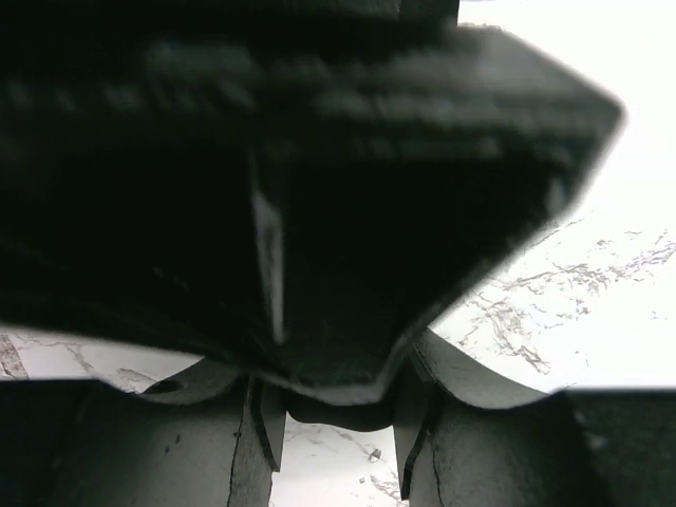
Tell me the distance between the camera and the point at x=210, y=391.
A. 6in
B. 3in
Answer: B
Could you estimate how far the point at x=611, y=90 is from the camera?
A. 6in
B. 3in
C. 8in
D. 4in
Answer: A
Report the depth value at the point at x=621, y=231.
A. 4in
B. 2in
C. 6in
Answer: C
Which one is more distant from the lens: the point at x=221, y=468 or the point at x=581, y=319?
A. the point at x=581, y=319
B. the point at x=221, y=468
Answer: A
How far from the camera would you say the point at x=587, y=32 is?
A. 5in
B. 3in
Answer: A
